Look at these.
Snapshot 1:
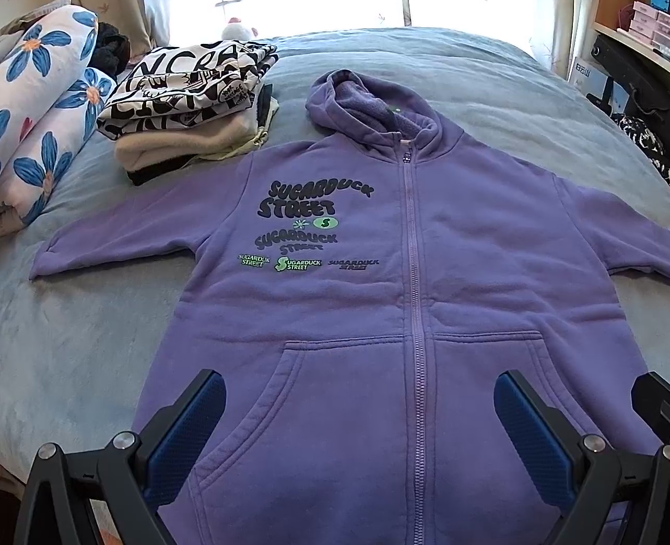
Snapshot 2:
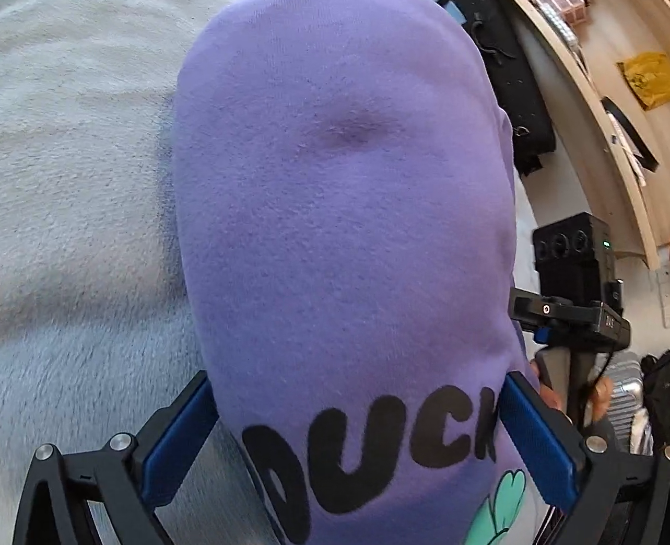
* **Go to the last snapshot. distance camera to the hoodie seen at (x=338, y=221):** 3.0 inches
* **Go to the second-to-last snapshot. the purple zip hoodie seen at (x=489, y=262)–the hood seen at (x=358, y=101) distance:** 14.0 inches
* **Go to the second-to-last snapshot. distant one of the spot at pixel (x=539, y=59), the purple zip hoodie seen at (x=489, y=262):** the spot at pixel (x=539, y=59)
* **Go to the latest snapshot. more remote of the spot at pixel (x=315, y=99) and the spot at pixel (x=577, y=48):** the spot at pixel (x=577, y=48)
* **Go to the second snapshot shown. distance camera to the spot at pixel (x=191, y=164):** 3.5 inches
